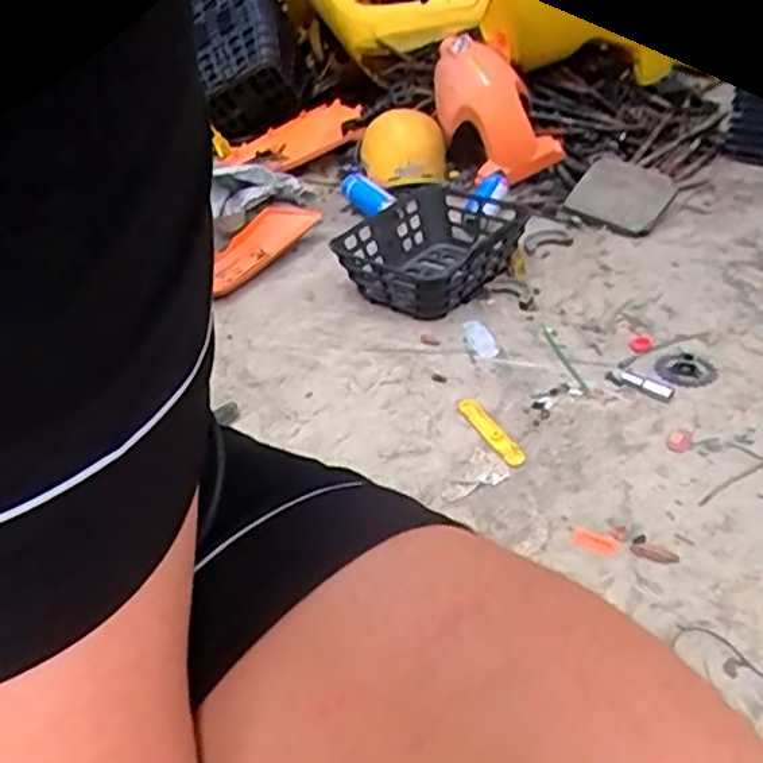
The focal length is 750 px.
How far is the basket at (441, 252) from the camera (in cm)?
139.5
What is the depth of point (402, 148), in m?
1.603
